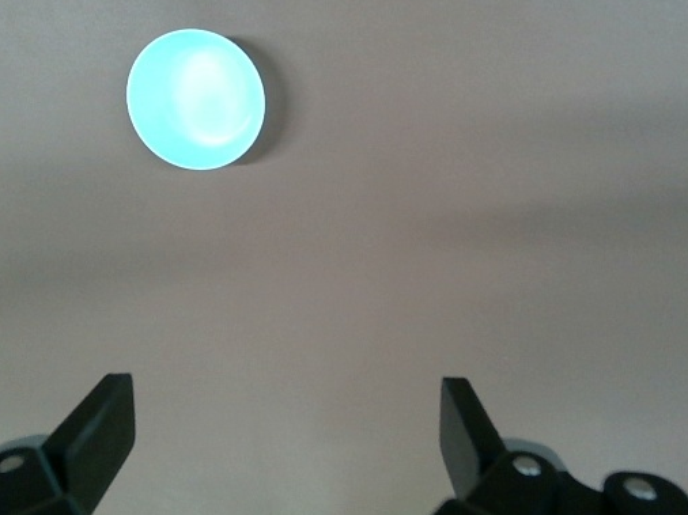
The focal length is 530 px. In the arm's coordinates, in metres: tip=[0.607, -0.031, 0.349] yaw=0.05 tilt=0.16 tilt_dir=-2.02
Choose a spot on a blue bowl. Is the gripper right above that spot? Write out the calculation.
Blue bowl: at (195, 87)
Going straight down, the gripper lands at: (340, 167)
Offset right in the picture: about -0.133 m
Offset up in the picture: about 0.076 m
Picture right, in the arm's axes = (cos(yaw), sin(yaw)) = (cos(0.05), sin(0.05)) = (0.999, 0.050)
Picture up, in the arm's axes = (-sin(yaw), cos(yaw)) = (-0.050, 0.999)
Move = offset right * picture right + offset up * picture up = -0.133 * (0.999, 0.050) + 0.076 * (-0.050, 0.999) = (-0.137, 0.069) m
New position = tip + move = (0.607, -0.031) + (-0.137, 0.069) = (0.470, 0.038) m
Length of the move = sqrt((-0.137)^2 + 0.069^2) = 0.153 m
Lined up (within 0.02 m)? 0.153 >= 0.02, so no
